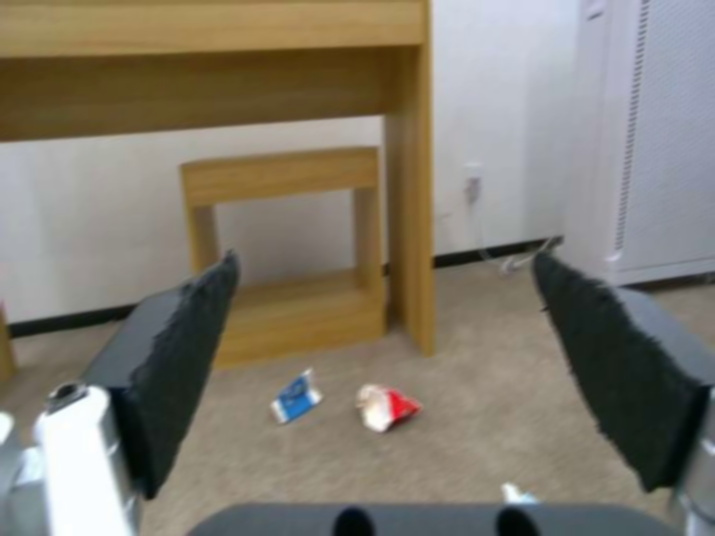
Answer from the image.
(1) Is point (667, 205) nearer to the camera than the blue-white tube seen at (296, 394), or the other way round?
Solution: The blue-white tube seen at (296, 394).
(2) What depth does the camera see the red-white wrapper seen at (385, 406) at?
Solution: About 83.7 cm.
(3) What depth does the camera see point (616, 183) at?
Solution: About 125.2 cm.
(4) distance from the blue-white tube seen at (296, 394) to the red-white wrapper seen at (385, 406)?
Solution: About 23.5 cm.
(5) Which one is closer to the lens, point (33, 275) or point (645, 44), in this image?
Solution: Point (645, 44).
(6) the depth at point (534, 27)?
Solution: About 164.7 cm.
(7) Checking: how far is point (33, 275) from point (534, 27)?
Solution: About 227.6 cm.
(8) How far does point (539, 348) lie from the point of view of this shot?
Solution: About 109.6 cm.
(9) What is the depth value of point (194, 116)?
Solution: About 115.6 cm.
